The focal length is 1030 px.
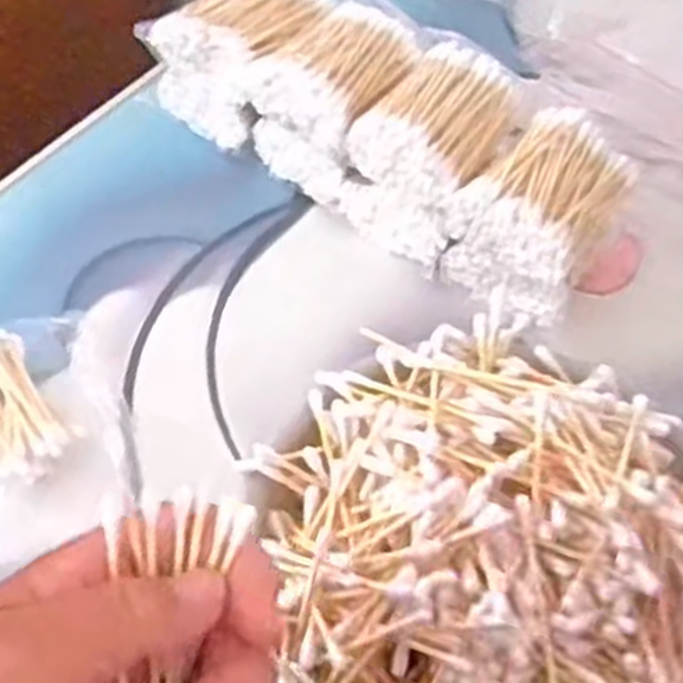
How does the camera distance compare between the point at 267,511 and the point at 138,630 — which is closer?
the point at 138,630

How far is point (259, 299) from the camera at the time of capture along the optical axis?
1.631ft

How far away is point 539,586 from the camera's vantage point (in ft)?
1.095

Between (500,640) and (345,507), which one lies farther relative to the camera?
(345,507)

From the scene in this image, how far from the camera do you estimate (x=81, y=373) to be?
454 mm

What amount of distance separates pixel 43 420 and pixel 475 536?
0.641ft

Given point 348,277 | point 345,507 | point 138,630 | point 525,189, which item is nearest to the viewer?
point 138,630

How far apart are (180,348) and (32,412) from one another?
0.254 ft

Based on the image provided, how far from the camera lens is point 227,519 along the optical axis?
0.873 feet

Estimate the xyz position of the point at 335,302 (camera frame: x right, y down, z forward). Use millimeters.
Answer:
(-3, -19, 501)

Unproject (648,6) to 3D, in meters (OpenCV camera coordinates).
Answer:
(0.178, -0.196, 0.625)

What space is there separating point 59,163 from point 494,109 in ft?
0.731

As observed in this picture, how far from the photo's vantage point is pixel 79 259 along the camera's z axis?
0.494 m

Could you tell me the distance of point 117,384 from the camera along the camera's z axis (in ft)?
1.493

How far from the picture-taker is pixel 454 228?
481mm

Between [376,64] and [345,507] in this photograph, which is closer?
[345,507]

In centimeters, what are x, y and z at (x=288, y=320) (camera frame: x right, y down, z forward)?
(-2.6, -1.0, 49.3)

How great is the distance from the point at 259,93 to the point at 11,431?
0.660 feet

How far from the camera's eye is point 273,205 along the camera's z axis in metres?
0.534

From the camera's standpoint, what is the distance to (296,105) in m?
0.491

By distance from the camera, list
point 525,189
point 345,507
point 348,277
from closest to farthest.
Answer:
point 345,507 < point 525,189 < point 348,277

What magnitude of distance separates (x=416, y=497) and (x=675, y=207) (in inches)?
11.98

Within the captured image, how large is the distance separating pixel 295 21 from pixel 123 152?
0.112 m
